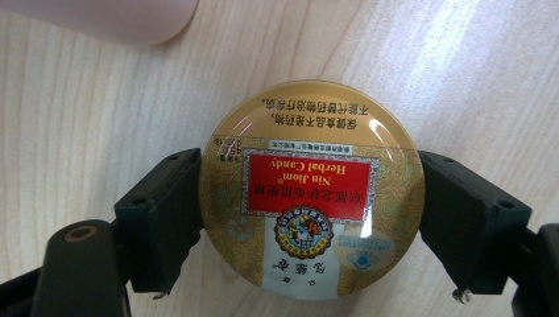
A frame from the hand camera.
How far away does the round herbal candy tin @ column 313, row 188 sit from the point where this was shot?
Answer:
82 mm
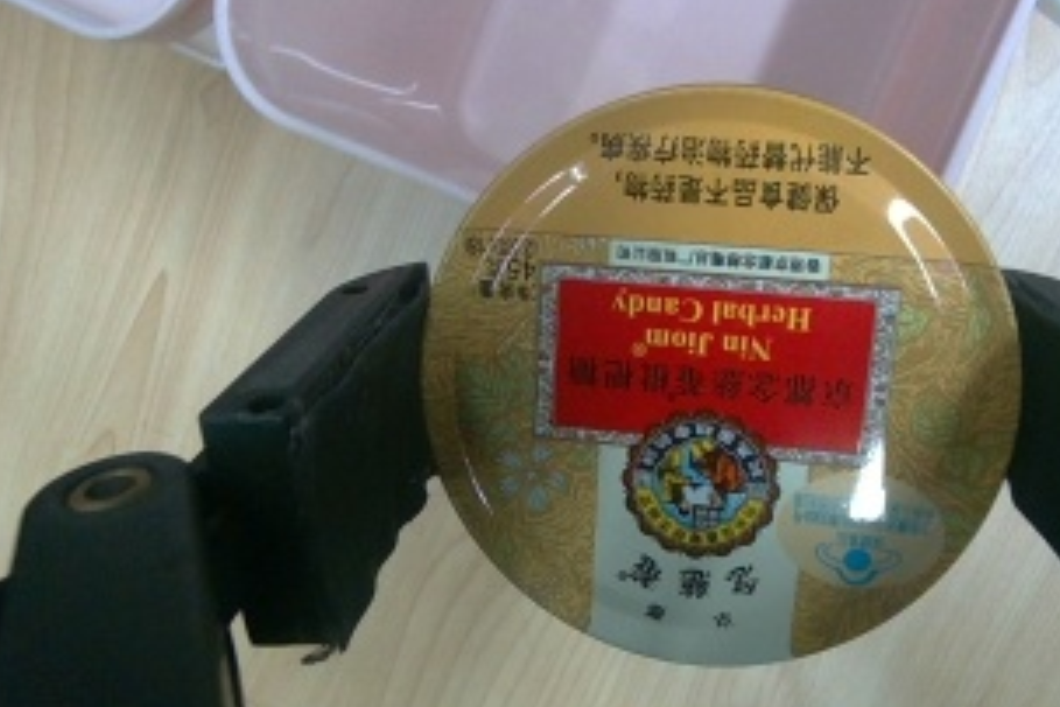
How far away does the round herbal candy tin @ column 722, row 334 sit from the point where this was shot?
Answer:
84 mm
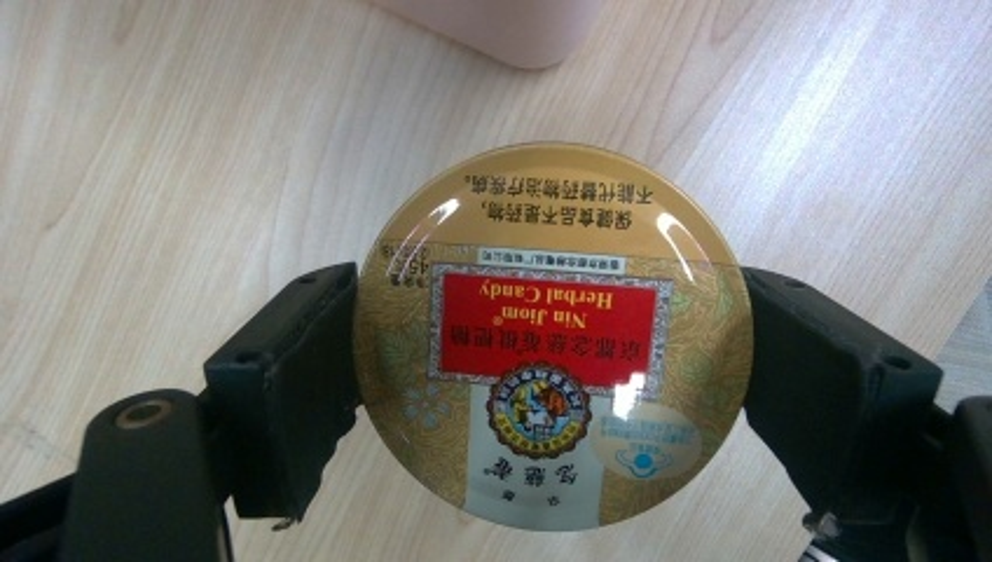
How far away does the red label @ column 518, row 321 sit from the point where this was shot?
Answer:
84 mm
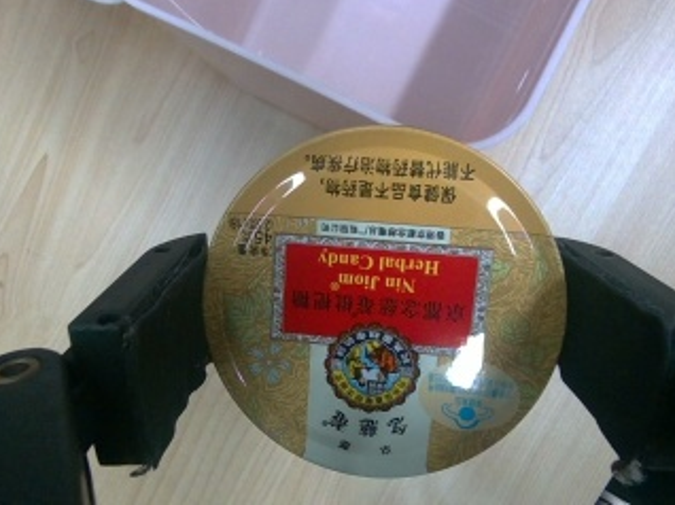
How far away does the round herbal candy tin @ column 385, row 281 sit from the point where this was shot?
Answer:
85 mm
